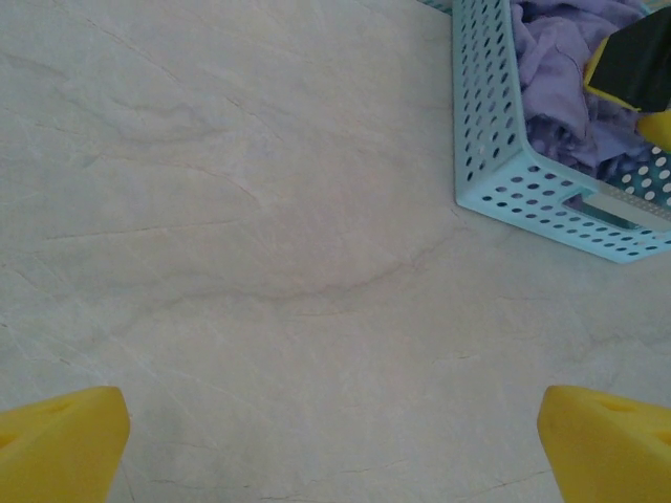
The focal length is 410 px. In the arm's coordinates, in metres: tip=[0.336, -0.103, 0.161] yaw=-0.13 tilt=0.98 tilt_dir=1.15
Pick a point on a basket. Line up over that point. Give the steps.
Basket: at (493, 157)
Spot straight below the gripper: (223, 436)
Error right in the image ≈ 0.158 m
Error up in the image ≈ 0.181 m
Image right, in the arm's axes = (cos(yaw), sin(yaw)) = (cos(-0.13), sin(-0.13)) = (0.992, -0.130)
Image up, in the arm's axes = (-sin(yaw), cos(yaw)) = (0.130, 0.992)
Move = error right × image right + error up × image up = 0.158 × (0.992, -0.130) + 0.181 × (0.130, 0.992) = (0.180, 0.159) m
New position = tip + move = (0.336, -0.103) + (0.180, 0.159) = (0.516, 0.056) m
Length of the move = √(0.180² + 0.159²) = 0.240 m
Lined up already (within 0.02 m)? 0.240 ≥ 0.02, so no
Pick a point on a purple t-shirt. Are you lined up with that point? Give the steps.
Purple t-shirt: at (556, 73)
Spot straight below the gripper: (223, 436)
Error right in the image ≈ 0.190 m
Error up in the image ≈ 0.236 m
Image right, in the arm's axes = (cos(yaw), sin(yaw)) = (cos(-0.13), sin(-0.13)) = (0.992, -0.130)
Image up, in the arm's axes = (-sin(yaw), cos(yaw)) = (0.130, 0.992)
Move = error right × image right + error up × image up = 0.190 × (0.992, -0.130) + 0.236 × (0.130, 0.992) = (0.219, 0.209) m
New position = tip + move = (0.336, -0.103) + (0.219, 0.209) = (0.555, 0.106) m
Length of the move = √(0.219² + 0.209²) = 0.303 m
Lined up (within 0.02 m)? 0.303 ≥ 0.02, so no
